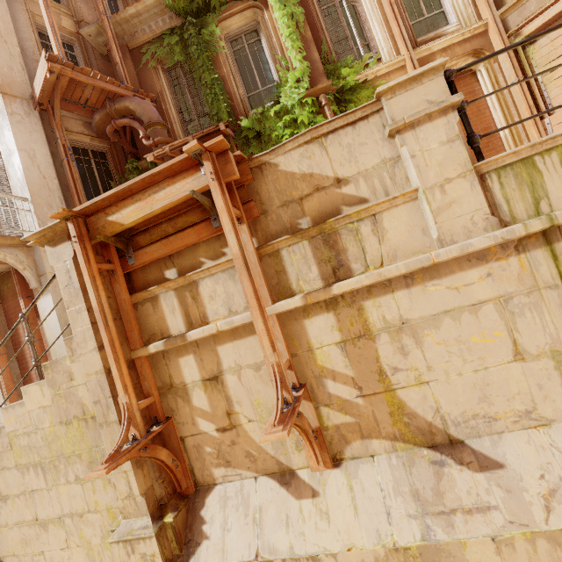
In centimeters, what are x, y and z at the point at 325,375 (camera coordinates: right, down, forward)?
(48, 102, 305)

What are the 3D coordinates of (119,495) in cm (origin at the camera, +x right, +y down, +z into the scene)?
(-185, 247, 323)

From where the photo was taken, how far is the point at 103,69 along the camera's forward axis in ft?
31.2

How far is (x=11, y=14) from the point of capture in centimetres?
784

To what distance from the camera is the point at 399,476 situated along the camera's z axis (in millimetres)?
2781

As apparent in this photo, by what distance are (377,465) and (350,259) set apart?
2149 millimetres

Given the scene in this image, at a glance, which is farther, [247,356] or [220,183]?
[247,356]

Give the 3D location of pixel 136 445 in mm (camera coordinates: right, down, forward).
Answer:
(-1498, 1707, 2914)

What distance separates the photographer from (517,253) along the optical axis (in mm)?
2619

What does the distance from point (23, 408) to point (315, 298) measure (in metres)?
4.35

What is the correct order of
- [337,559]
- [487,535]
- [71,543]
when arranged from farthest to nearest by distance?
1. [71,543]
2. [337,559]
3. [487,535]

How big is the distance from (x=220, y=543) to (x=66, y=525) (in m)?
2.40

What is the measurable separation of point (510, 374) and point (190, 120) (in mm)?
10254

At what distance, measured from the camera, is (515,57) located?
23.7 feet

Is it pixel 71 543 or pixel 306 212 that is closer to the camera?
pixel 306 212

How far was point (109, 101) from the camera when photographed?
26.5 ft

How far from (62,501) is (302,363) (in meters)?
3.84

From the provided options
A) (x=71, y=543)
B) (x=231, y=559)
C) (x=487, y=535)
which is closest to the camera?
(x=487, y=535)

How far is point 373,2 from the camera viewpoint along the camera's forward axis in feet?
26.3

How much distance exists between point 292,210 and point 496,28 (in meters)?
8.95

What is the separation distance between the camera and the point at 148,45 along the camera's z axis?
8.99 m

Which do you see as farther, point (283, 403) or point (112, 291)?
point (112, 291)

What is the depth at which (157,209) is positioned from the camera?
305cm
